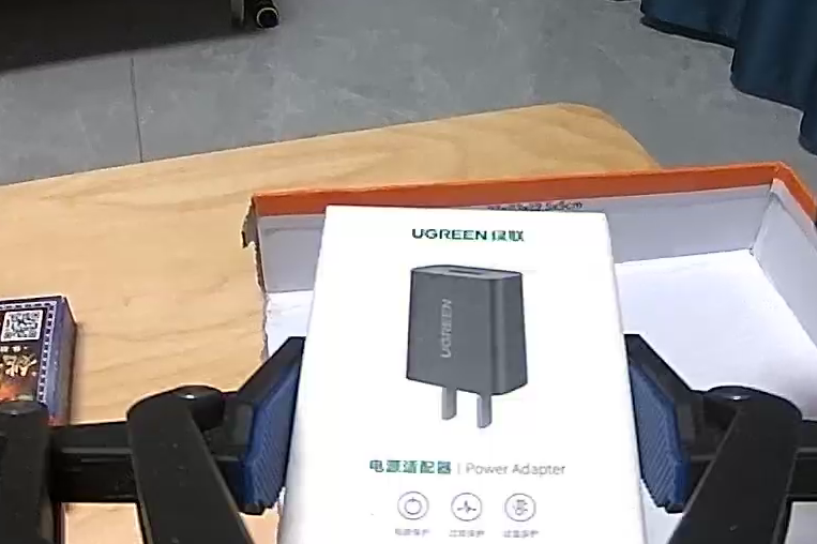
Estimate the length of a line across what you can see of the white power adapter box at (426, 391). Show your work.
Actual size: about 5.3 cm
Edges: (299, 391), (628, 393)
Size in the image = sqrt((628 - 299)^2 + (393 - 391)^2) = 329 px
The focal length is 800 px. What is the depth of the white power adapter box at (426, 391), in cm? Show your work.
Depth = focal length * actual size / size in the image = 800 * 5.3 / 329 = 12.9 cm
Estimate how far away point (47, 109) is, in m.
1.076
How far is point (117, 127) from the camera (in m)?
1.060
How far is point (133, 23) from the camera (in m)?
1.304
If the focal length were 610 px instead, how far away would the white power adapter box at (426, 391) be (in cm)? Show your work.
Depth = focal length * actual size / size in the image = 610 * 5.3 / 329 = 9.8 cm
